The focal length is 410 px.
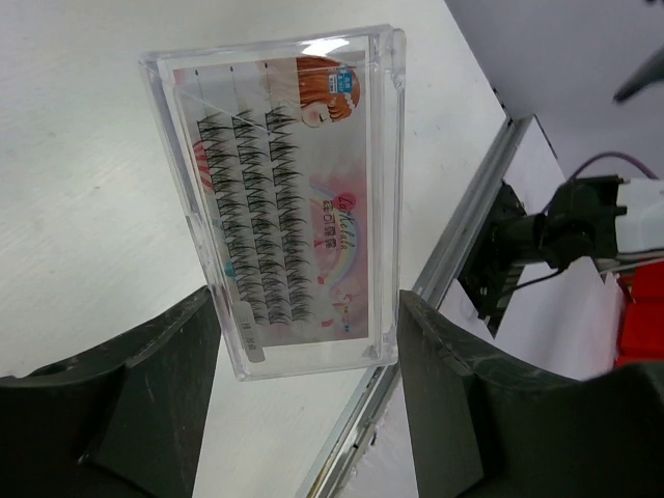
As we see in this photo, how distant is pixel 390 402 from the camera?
37.8 cm

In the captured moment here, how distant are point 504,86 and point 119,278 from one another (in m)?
0.667

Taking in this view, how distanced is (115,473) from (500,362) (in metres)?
0.076

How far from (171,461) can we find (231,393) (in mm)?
197

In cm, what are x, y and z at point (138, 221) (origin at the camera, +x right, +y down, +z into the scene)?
(-12.3, -2.1, 26.8)

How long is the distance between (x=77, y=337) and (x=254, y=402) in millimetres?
127

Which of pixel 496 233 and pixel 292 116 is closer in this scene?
pixel 292 116

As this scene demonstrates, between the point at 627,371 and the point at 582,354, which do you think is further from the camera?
the point at 582,354

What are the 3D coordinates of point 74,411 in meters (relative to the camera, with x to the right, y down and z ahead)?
(-0.038, 0.024, 0.060)

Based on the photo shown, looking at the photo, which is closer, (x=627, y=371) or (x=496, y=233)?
(x=627, y=371)

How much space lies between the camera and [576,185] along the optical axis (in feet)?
1.445

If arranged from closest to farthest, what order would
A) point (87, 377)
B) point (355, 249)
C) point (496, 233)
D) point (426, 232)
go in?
point (87, 377) → point (355, 249) → point (426, 232) → point (496, 233)

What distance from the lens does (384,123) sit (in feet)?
0.358

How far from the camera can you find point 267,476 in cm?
29.2

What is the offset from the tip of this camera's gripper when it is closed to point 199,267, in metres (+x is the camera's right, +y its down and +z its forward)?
(-0.083, -0.007, 0.139)

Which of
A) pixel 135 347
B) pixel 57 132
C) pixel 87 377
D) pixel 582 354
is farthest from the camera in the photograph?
pixel 582 354

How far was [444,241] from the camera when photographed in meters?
0.480

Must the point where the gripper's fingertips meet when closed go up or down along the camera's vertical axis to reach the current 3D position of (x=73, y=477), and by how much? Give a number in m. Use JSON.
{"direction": "down", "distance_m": 0.020}

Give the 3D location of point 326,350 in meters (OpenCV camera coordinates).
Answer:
(0.001, 0.034, 0.142)

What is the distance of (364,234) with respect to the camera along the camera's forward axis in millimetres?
125

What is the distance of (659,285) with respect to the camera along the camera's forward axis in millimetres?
815

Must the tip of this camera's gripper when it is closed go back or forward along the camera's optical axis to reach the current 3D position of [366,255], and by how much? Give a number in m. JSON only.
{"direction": "back", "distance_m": 0.021}

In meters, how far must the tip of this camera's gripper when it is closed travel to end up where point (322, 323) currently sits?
0.015

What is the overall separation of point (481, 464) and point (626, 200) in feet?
1.438

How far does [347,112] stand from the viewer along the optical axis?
0.105 metres

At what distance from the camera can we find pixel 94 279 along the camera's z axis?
9.68 inches

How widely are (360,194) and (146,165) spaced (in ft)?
0.695
